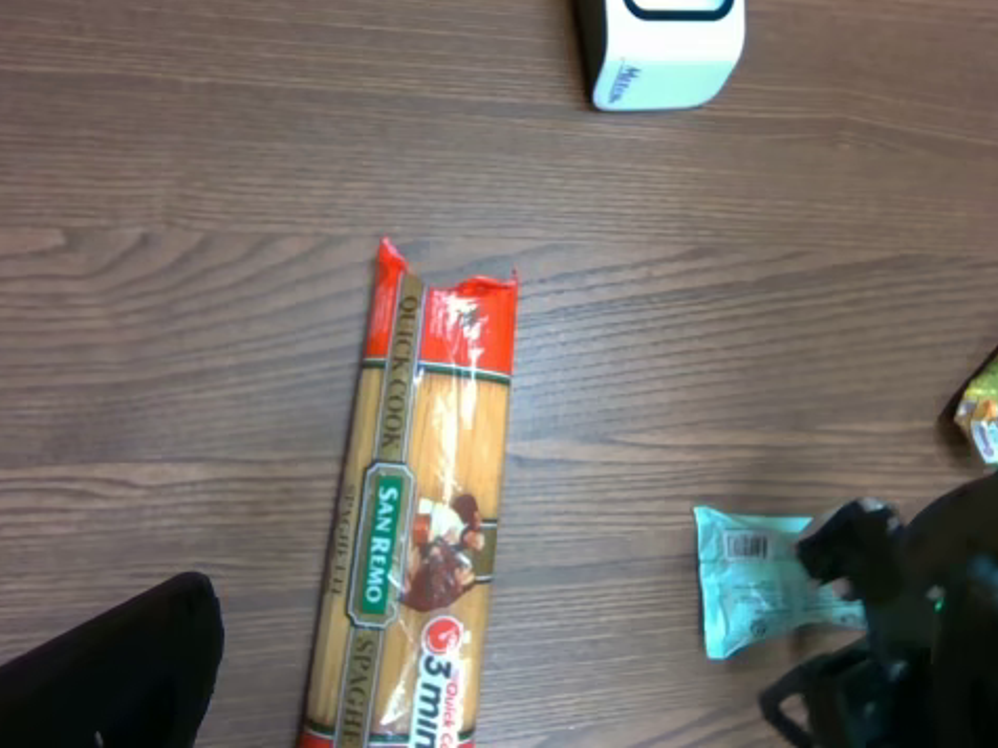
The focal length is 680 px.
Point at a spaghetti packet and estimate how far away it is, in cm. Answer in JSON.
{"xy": [399, 650], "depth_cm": 32.7}
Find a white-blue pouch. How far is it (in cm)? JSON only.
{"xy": [766, 600], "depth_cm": 41.8}
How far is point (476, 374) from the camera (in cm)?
36.5
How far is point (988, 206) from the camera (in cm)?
51.6
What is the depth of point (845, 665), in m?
0.306
